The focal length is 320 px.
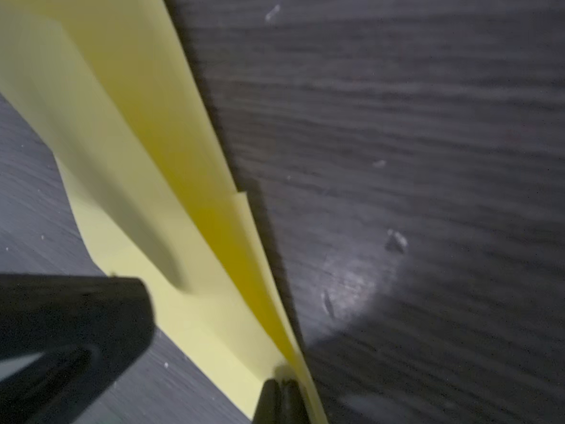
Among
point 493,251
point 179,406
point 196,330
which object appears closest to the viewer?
point 493,251

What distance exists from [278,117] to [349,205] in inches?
0.98

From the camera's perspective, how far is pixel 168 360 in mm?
133

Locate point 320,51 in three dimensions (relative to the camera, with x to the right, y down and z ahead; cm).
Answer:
(0.8, -3.1, 6.5)

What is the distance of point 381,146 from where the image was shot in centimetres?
6.4

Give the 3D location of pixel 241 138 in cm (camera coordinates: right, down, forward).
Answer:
(-1.1, -1.7, 8.2)

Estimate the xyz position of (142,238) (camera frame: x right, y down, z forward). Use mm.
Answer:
(-50, 9, 116)

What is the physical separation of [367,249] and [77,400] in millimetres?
78

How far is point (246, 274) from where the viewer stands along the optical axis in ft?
0.303

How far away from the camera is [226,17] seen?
0.075 metres

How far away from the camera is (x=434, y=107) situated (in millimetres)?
57

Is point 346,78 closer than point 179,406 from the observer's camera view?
Yes

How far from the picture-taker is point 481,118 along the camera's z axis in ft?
0.176

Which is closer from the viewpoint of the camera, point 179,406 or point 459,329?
point 459,329

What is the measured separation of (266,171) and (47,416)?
74 mm

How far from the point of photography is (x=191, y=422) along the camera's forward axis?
134mm

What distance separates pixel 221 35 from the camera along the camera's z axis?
7.7 centimetres

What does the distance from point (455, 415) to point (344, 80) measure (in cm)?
7.1

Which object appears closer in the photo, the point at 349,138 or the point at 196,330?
the point at 349,138

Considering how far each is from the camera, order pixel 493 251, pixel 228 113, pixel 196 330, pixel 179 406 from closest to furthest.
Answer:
pixel 493 251, pixel 228 113, pixel 196 330, pixel 179 406

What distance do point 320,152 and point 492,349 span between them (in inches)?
1.98

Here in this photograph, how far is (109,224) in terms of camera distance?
4.96 inches
